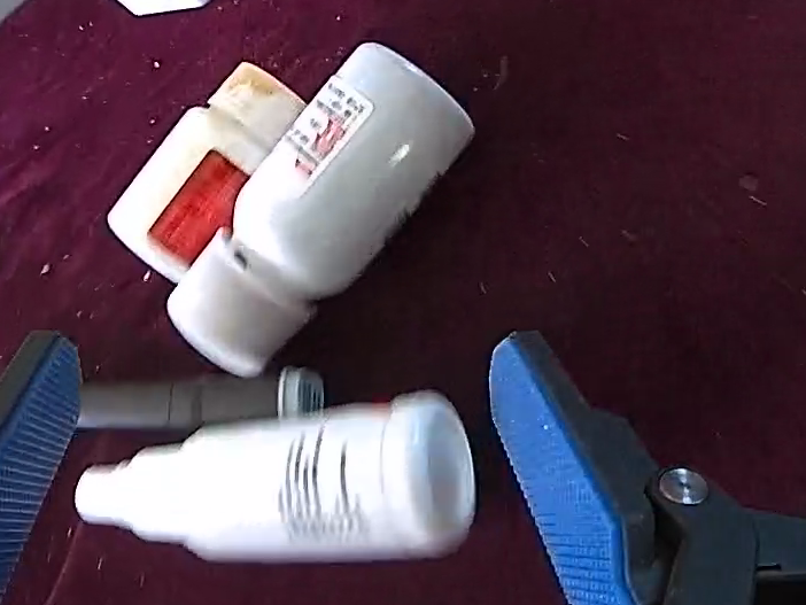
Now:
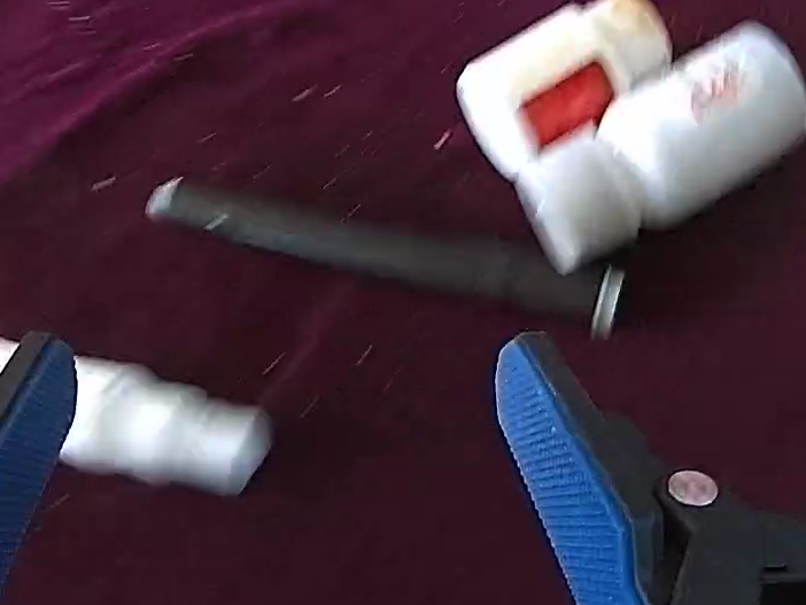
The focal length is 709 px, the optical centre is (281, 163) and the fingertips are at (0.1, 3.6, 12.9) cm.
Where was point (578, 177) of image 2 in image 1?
[214, 291]
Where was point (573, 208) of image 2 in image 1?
[219, 323]
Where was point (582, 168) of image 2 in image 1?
[216, 279]
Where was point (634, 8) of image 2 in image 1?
[247, 77]
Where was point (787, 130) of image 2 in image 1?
[436, 136]
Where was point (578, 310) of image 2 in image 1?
[263, 413]
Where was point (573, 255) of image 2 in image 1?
[245, 362]
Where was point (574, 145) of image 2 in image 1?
[209, 254]
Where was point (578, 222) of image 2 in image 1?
[229, 334]
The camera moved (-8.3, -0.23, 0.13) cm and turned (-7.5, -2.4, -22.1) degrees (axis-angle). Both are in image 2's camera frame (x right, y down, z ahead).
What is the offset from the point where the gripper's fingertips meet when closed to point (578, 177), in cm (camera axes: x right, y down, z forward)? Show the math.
Same point in image 1: (214, 291)
Lens distortion: significant, but it mostly cancels in the depth
With the camera's turn undone = (214, 291) rotated by (7.5, 2.4, 22.1) degrees = (219, 171)
Disparity in x = 219 − 578 = -359 px
Pixels from centre = 219 − 281 = -62 px
Depth = (focal length × move right − pixels from centre × move ahead) ÷ disparity = (709 × (-8.3) − (-62) × 0.13) ÷ (-359) = (-5884.7 − (-8.06)) ÷ (-359) = -5876.64 ÷ (-359) = 16.4 cm
Right of the camera ≈ 7.3 cm
Down from the camera ≈ 0.3 cm
From the fingertips = (right, down, depth) − fingertips = (7.3, 0.3, 16.4) − (0.1, 3.6, 12.9) = (7.2, -3.3, 3.5) cm
If I closed now, would that point be between the fingertips? no
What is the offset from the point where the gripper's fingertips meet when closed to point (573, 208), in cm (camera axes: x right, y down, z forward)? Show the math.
Same point in image 1: (219, 323)
Lens distortion: significant, but it mostly cancels in the depth
With the camera's turn undone = (219, 323) rotated by (7.5, 2.4, 22.1) degrees = (212, 201)
Disparity in x = 212 − 573 = -361 px
Pixels from centre = 212 − 281 = -69 px
Depth = (focal length × move right − pixels from centre × move ahead) ÷ disparity = (709 × (-8.3) − (-69) × 0.13) ÷ (-361) = (-5884.7 − (-8.97)) ÷ (-361) = -5875.73 ÷ (-361) = 16.3 cm
Right of the camera ≈ 7.2 cm
Down from the camera ≈ 1.1 cm
From the fingertips = (right, down, depth) − fingertips = (7.2, 1.1, 16.3) − (0.1, 3.6, 12.9) = (7.1, -2.5, 3.4) cm
If I closed now, would that point be between the fingertips? no
